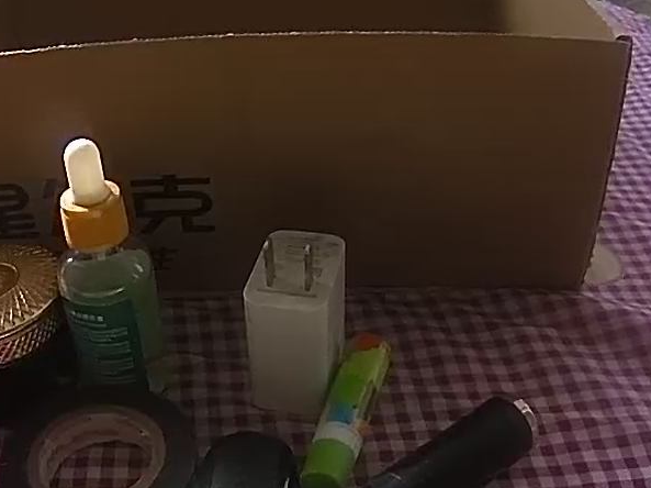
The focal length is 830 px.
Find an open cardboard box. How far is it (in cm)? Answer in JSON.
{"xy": [251, 96], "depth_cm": 26.3}
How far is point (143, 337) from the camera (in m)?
0.264
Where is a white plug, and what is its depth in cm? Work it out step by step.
Pixel: (292, 321)
Edge pixels: (294, 231), (294, 414)
Apparent size = 414 - 231 = 183 px
True size ~ 6.0 cm
Distance from the camera = focal length * true size / apparent size = 830 * 6.0 / 183 = 27.2 cm
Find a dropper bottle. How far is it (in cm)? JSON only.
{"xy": [105, 272], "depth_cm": 25.0}
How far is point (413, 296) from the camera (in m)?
0.312
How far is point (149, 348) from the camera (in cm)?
26.9
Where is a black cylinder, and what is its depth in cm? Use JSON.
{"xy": [427, 486], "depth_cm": 23.2}
